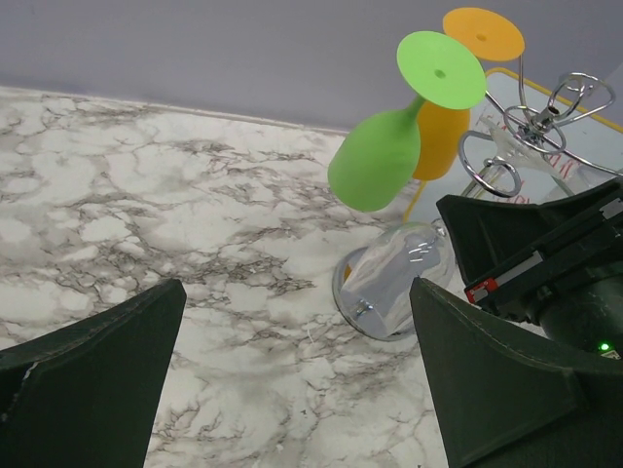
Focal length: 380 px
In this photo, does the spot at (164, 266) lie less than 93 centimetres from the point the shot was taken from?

Yes.

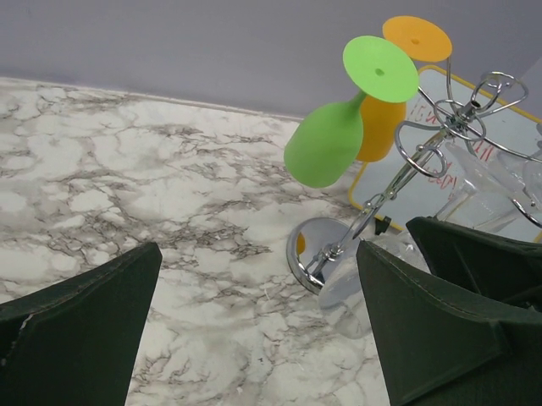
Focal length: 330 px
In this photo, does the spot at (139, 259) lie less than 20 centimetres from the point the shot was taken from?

Yes.

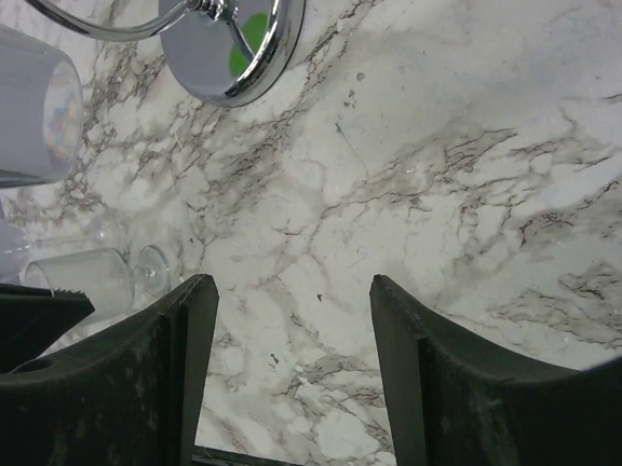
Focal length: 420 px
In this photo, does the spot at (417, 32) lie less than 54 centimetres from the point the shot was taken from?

Yes.

